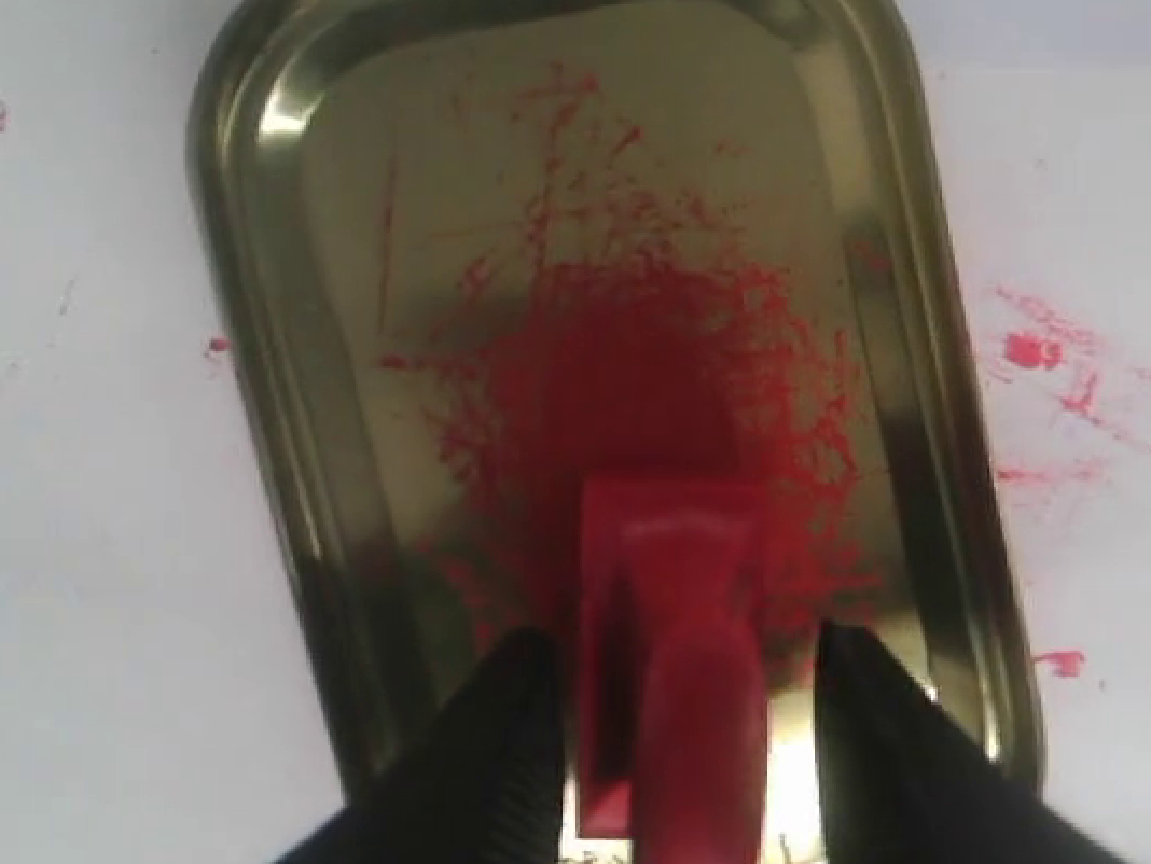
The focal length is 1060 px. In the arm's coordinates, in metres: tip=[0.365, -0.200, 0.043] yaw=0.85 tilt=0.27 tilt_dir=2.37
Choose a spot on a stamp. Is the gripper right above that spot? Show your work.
Stamp: at (675, 707)
Going straight down, the gripper lands at: (686, 704)
Gap right in the picture ~ -0.002 m
Gap up in the picture ~ 0.007 m
Picture right, in the arm's axes = (cos(yaw), sin(yaw)) = (cos(0.85), sin(0.85)) = (0.660, 0.751)
Picture up, in the arm's axes = (-sin(yaw), cos(yaw)) = (-0.751, 0.660)
Move = gap right * picture right + gap up * picture up = -0.002 * (0.660, 0.751) + 0.007 * (-0.751, 0.660) = (-0.007, 0.003) m
New position = tip + move = (0.365, -0.200) + (-0.007, 0.003) = (0.358, -0.197) m
Distance to move = sqrt((-0.007)**2 + 0.003**2) = 0.008 m
Lined up (within 0.02 m)? 0.008 < 0.02, so yes
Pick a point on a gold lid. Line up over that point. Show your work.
Gold lid: at (449, 126)
Going straight down, the gripper lands at: (686, 704)
Gap right in the picture ~ -0.030 m
Gap up in the picture ~ 0.067 m
Picture right, in the arm's axes = (cos(yaw), sin(yaw)) = (cos(0.85), sin(0.85)) = (0.660, 0.751)
Picture up, in the arm's axes = (-sin(yaw), cos(yaw)) = (-0.751, 0.660)
Move = gap right * picture right + gap up * picture up = -0.030 * (0.660, 0.751) + 0.067 * (-0.751, 0.660) = (-0.070, 0.022) m
New position = tip + move = (0.365, -0.200) + (-0.070, 0.022) = (0.295, -0.178) m
Distance to move = sqrt((-0.070)**2 + 0.022**2) = 0.073 m
Lined up before the move (within 0.02 m)? 0.073 >= 0.02, so no
